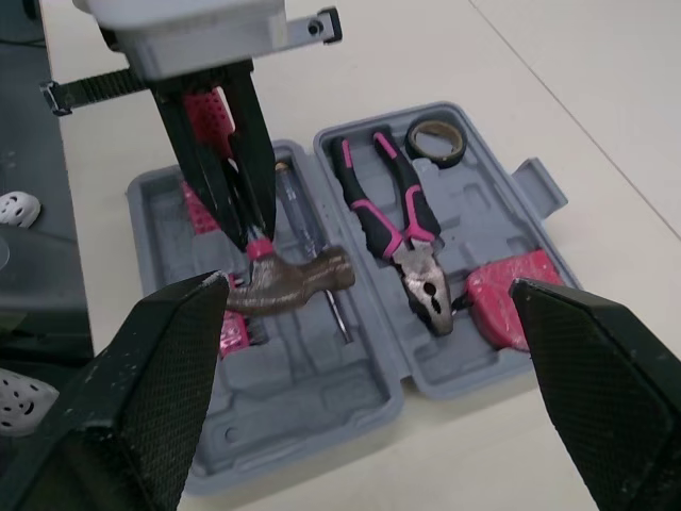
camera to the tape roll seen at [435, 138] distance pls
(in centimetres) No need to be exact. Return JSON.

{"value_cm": 31}

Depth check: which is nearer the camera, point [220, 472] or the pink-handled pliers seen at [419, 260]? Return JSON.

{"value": "point [220, 472]"}

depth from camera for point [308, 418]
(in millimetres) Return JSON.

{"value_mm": 213}

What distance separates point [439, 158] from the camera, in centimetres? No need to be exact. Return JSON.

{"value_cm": 29}

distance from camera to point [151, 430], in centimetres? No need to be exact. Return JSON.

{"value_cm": 6}

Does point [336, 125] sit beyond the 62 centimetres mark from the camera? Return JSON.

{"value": false}

